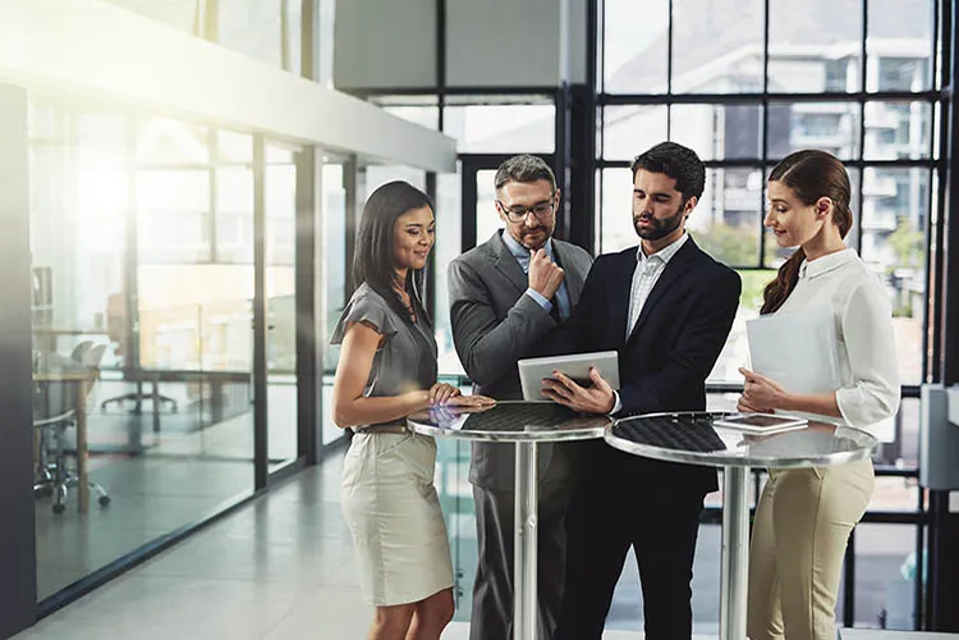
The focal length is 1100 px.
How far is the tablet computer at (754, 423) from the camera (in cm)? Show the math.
Opposite edges: (712, 423), (807, 425)
Actual size ≈ 21.3 cm
Apparent size = √((807 − 712)² + (425 − 423)²) = 95 px
Distance = focal length × actual size / apparent size = 1100 × 21.3 / 95 = 246.6 cm
